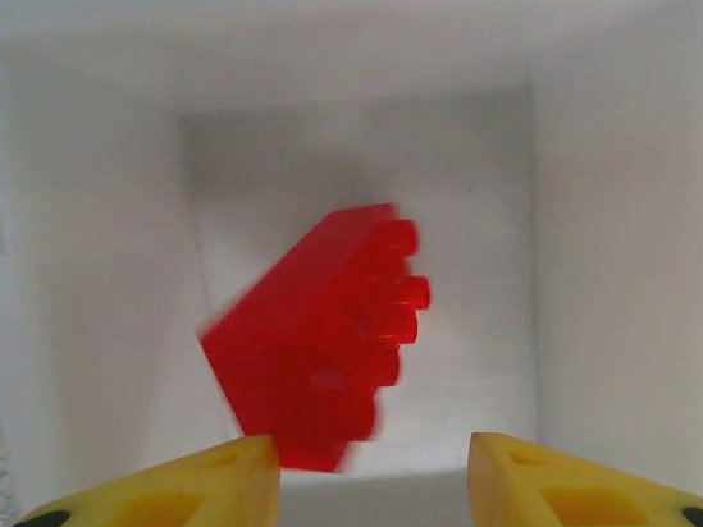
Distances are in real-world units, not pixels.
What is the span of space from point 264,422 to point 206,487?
15 mm

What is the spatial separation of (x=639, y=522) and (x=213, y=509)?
0.054 meters

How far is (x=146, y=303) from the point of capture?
0.115 meters

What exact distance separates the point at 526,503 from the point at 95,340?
0.253 ft

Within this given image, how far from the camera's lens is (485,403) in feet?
0.507

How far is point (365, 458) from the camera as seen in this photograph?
0.516 feet

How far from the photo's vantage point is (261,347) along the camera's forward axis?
0.247 feet

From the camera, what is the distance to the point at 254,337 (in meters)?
0.075

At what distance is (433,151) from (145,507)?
111mm

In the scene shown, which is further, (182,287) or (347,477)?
(347,477)

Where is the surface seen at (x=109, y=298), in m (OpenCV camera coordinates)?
(-0.047, 0.007, 0.098)

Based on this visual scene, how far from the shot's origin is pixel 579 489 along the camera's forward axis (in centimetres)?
6.8

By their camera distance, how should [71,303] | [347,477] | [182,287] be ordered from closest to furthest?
[71,303]
[182,287]
[347,477]

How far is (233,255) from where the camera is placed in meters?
0.147

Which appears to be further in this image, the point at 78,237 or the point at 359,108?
the point at 359,108

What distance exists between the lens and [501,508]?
70 mm

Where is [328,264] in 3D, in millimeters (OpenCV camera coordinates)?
(-4, 0, 98)

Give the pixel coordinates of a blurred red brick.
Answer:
(319, 343)
